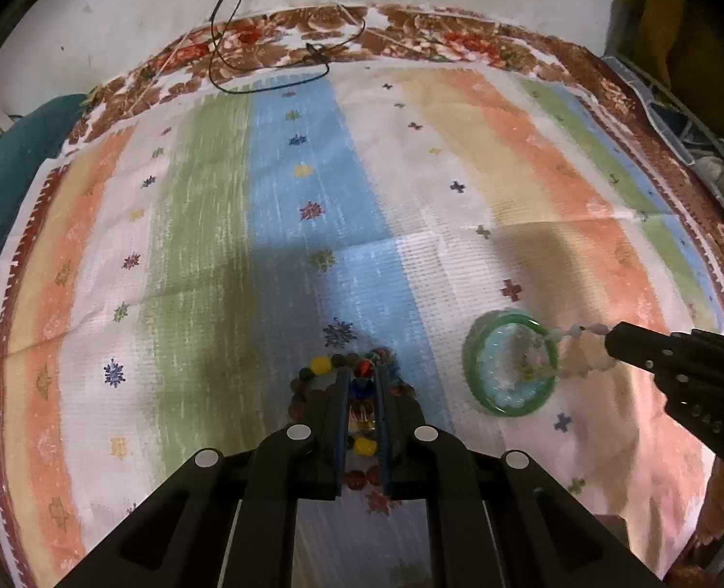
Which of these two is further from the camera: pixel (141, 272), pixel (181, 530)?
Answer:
pixel (141, 272)
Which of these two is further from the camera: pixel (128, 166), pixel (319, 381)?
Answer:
pixel (128, 166)
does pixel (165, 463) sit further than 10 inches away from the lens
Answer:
nope
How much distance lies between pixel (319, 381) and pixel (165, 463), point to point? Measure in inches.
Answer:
approximately 5.1 inches
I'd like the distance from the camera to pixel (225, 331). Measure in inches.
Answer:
approximately 7.8 inches
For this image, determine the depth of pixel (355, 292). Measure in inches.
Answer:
approximately 8.4 inches
